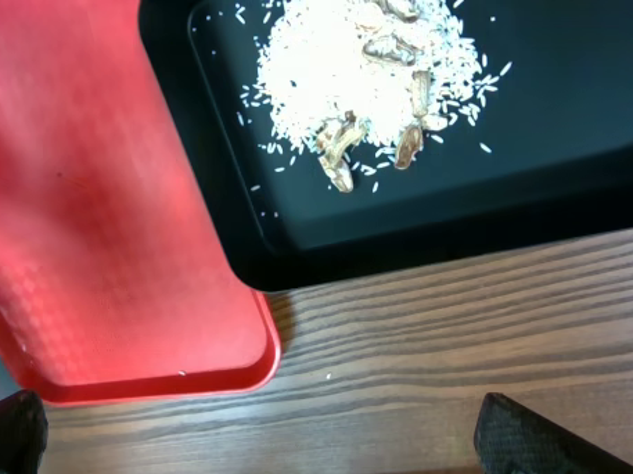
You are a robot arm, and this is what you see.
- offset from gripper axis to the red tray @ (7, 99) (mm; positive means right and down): [-193, -34]
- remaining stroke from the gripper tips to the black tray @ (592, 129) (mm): 161
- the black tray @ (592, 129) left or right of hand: right
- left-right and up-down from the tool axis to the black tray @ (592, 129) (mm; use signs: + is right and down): [168, -32]
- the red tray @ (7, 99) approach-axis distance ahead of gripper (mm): 280
